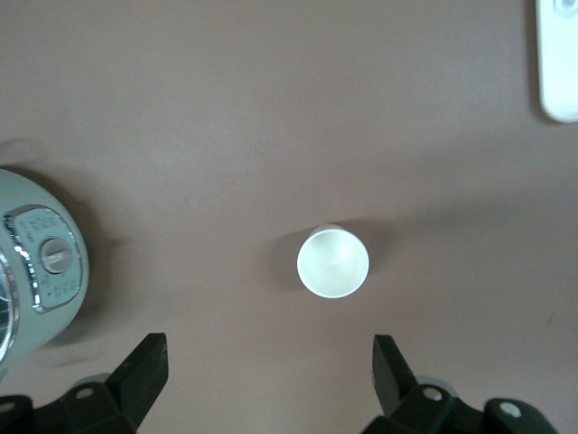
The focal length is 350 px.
### Sideways move to line up with the grey-green cooker pot at <36, 271>, please. (Unit: centimetres) Number only. Use signs: + is right.
-26.1

### How far ahead of the fingertips is the grey-green cooker pot at <36, 271>, measured along the gripper's pointing direction? (Unit: centimetres) Number only.
20.3

